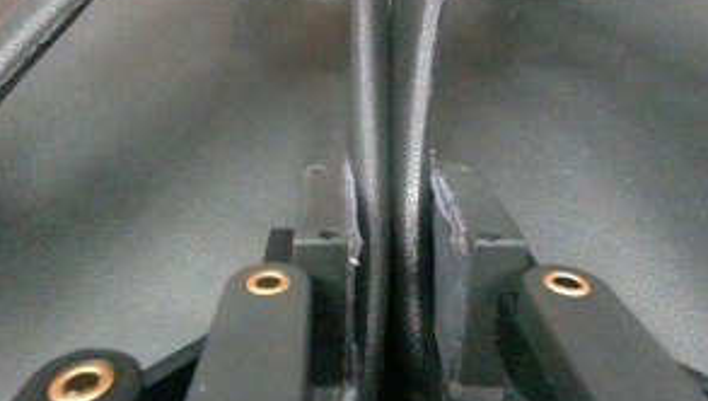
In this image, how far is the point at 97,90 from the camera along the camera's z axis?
0.560 ft

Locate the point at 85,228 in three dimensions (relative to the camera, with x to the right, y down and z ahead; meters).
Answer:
(-0.074, 0.008, 0.142)

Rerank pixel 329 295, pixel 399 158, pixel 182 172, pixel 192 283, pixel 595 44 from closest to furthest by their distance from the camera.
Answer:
pixel 329 295, pixel 399 158, pixel 192 283, pixel 182 172, pixel 595 44

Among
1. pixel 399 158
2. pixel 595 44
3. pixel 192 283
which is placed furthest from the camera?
pixel 595 44

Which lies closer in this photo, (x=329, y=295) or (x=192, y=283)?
(x=329, y=295)

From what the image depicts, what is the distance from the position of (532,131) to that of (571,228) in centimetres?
3.9

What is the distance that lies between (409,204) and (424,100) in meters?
0.023

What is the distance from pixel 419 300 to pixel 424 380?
0.52 inches

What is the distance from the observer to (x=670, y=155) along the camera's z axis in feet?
0.559

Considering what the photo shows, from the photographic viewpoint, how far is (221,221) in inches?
5.68

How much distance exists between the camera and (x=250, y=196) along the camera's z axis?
0.151 m

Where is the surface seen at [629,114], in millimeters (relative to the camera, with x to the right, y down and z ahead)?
(92, -29, 178)

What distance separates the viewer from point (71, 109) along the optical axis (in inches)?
6.54

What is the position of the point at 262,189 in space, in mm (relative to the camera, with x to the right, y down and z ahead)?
(-27, -3, 154)

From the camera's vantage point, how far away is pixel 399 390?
0.301 ft

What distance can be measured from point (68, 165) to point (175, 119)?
0.035 meters

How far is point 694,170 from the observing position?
16.8cm

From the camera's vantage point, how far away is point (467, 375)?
0.270 ft

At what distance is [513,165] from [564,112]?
0.031m

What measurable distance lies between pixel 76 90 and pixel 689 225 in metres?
0.193

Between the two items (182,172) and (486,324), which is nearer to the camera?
(486,324)

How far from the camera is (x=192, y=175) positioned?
0.157 meters

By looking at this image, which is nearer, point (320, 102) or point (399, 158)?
point (399, 158)
